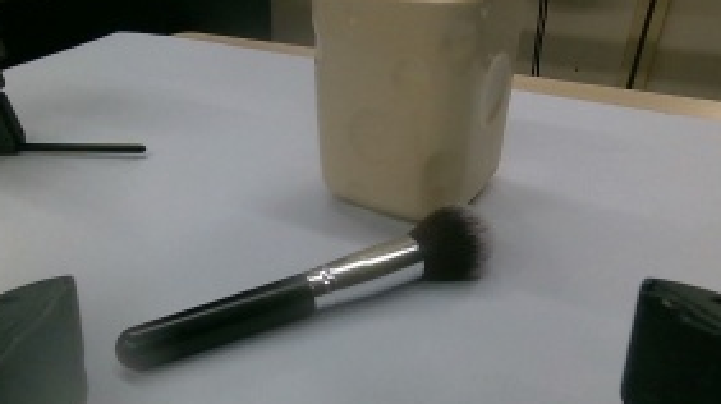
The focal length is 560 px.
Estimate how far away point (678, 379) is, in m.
0.080
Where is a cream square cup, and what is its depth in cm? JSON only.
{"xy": [415, 88], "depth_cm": 23.9}
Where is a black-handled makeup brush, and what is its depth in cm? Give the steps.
Pixel: (297, 297)
Endpoints: (119, 338), (481, 236)
Size in pixels = √((481 - 119)² + (338 - 236)²) = 376 px
Actual size ≈ 15.3 cm
Distance = focal length × actual size / size in pixels = 560 × 15.3 / 376 = 22.8 cm
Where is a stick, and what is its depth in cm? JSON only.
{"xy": [77, 147], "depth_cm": 38.6}
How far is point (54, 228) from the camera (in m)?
0.307
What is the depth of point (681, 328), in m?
0.079
